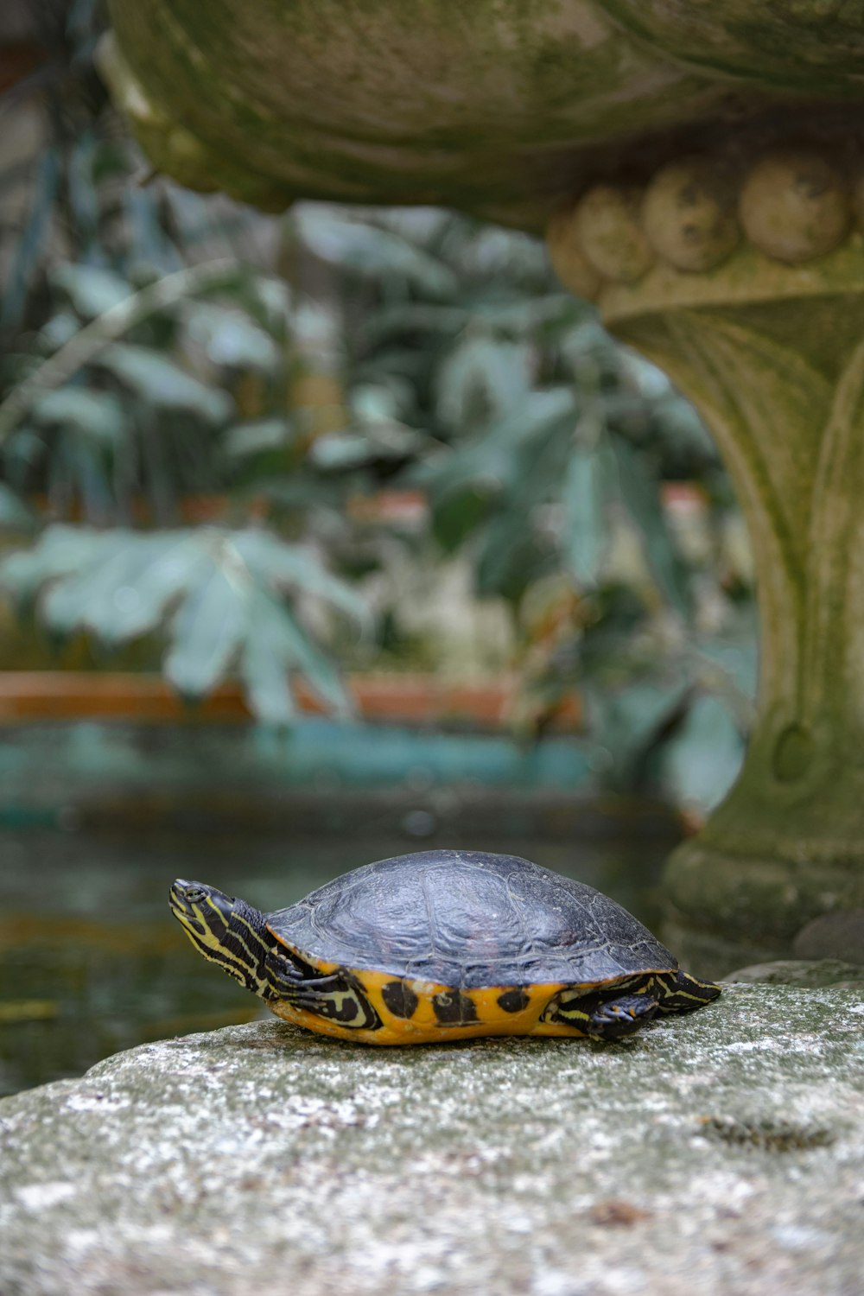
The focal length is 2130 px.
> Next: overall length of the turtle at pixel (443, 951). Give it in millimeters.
Around 255 mm, longest side.
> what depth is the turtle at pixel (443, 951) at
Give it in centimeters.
It's 99.9 cm away.
